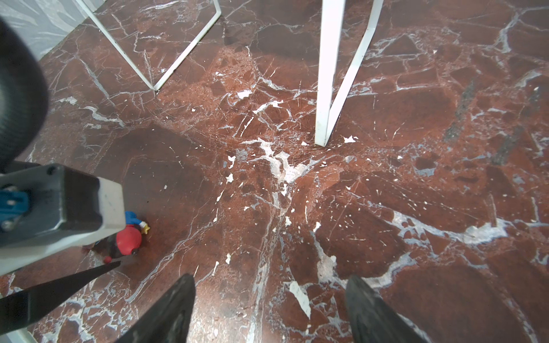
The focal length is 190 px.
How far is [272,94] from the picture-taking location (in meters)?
0.269

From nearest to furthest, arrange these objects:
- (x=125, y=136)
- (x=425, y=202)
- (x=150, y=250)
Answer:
1. (x=425, y=202)
2. (x=150, y=250)
3. (x=125, y=136)

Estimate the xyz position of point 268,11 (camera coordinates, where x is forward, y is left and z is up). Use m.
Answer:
(0.355, -0.002, 0.277)

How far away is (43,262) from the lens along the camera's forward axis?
227 millimetres

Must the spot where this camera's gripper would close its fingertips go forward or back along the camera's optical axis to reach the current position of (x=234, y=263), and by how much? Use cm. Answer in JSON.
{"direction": "forward", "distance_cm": 9.3}

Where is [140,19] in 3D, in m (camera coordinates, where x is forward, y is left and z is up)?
(0.441, 0.289, 0.327)

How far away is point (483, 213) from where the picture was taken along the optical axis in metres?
0.167

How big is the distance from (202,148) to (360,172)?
7.55 inches

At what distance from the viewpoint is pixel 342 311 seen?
0.157 m

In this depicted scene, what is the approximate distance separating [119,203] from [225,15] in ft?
1.299

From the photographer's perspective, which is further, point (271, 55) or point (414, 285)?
point (271, 55)

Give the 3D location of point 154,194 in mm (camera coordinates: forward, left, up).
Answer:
(238, 139, -25)

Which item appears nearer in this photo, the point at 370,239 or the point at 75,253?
the point at 370,239

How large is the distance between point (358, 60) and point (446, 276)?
0.247 meters

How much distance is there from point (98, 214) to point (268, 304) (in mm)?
142

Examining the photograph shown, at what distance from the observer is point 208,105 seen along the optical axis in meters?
0.284

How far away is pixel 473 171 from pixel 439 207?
0.161ft

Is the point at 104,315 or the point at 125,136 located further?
the point at 125,136

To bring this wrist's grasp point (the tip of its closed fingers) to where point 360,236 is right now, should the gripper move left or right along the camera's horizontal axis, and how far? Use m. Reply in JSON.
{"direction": "right", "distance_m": 0.086}

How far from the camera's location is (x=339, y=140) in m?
0.221

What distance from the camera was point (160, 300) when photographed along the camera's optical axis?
75 mm

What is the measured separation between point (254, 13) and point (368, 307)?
0.441 metres

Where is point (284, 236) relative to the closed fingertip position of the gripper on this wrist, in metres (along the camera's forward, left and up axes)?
(0.095, -0.018, -0.008)

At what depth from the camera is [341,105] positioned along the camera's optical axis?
0.238 meters

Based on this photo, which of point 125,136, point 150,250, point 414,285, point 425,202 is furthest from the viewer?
point 125,136

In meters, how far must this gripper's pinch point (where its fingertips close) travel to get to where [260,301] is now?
0.095

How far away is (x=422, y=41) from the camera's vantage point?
25.7 centimetres
